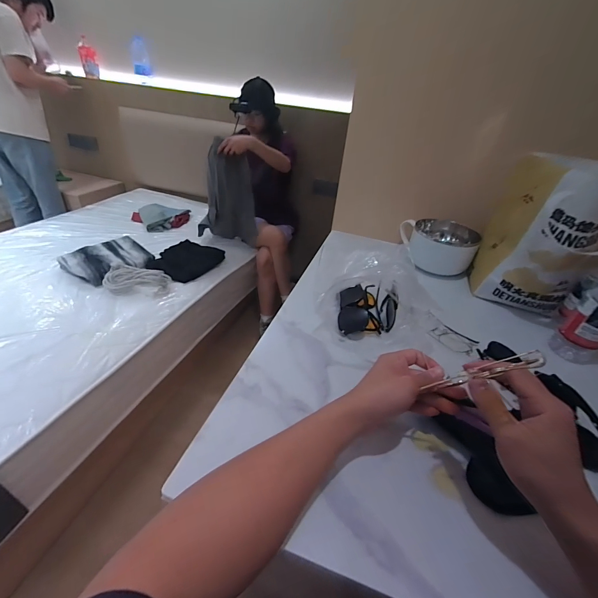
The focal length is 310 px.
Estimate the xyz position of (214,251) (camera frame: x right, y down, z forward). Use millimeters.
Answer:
(-425, -240, 1563)

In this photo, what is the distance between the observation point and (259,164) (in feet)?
5.620

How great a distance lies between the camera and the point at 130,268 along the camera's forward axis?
1.262 meters

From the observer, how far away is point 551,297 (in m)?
0.618

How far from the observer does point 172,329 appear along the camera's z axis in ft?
4.177

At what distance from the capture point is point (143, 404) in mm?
1315

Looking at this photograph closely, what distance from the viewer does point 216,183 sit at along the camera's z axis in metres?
1.451

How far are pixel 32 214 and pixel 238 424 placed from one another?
270.4 cm

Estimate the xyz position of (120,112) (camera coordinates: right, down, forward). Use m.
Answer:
(-1.238, -1.295, 2.152)

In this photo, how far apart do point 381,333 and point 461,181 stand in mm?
513

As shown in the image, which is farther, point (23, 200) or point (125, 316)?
point (23, 200)

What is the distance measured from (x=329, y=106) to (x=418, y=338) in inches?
54.83

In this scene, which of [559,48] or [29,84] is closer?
[559,48]

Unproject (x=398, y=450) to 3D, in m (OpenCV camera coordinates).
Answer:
(0.123, 0.188, 0.386)

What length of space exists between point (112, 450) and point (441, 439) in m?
1.248

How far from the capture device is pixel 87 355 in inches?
38.65

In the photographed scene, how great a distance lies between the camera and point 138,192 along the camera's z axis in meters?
2.410

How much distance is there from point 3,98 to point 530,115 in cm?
253.8

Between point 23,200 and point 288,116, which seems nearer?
point 288,116

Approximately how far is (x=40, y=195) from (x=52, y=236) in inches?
29.10

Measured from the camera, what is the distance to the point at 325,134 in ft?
5.462

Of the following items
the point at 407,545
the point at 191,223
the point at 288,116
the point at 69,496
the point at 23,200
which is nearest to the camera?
the point at 407,545

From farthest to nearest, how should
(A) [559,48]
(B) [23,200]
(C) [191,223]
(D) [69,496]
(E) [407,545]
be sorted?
1. (B) [23,200]
2. (C) [191,223]
3. (D) [69,496]
4. (A) [559,48]
5. (E) [407,545]
